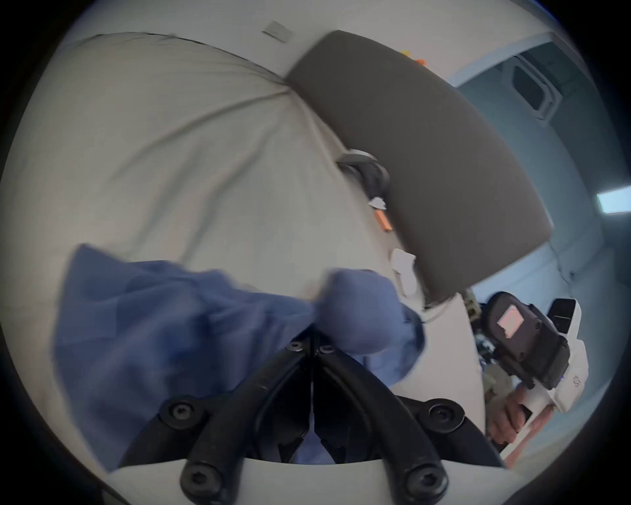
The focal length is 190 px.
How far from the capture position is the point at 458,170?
0.41 metres

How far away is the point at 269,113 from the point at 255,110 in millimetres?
52

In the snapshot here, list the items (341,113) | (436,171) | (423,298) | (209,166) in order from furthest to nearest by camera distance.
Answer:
1. (341,113)
2. (423,298)
3. (436,171)
4. (209,166)

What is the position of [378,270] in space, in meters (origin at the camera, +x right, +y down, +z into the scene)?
(0.125, 0.034, 0.359)

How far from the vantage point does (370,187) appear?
55.7 cm

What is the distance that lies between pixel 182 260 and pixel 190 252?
0.034 feet

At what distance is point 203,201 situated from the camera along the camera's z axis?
0.545 feet

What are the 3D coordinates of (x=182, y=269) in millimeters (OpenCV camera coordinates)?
(-106, 12, 124)

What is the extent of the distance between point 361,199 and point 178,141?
437 millimetres

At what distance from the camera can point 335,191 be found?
385mm

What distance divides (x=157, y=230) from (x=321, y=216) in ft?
0.77

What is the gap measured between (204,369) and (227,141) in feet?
0.93

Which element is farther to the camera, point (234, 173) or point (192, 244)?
point (234, 173)

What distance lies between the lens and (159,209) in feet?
0.42

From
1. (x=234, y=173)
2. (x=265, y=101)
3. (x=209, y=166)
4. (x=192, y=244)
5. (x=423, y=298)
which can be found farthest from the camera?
(x=423, y=298)

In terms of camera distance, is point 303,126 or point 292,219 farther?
point 303,126

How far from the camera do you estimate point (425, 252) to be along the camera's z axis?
50.8 centimetres

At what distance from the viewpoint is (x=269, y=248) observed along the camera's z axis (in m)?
0.20

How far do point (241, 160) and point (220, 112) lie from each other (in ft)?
0.46

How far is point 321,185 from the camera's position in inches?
14.01

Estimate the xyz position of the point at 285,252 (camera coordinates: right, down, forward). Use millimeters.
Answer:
(-35, -1, 215)

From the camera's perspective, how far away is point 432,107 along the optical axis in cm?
40.4

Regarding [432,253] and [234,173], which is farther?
[432,253]
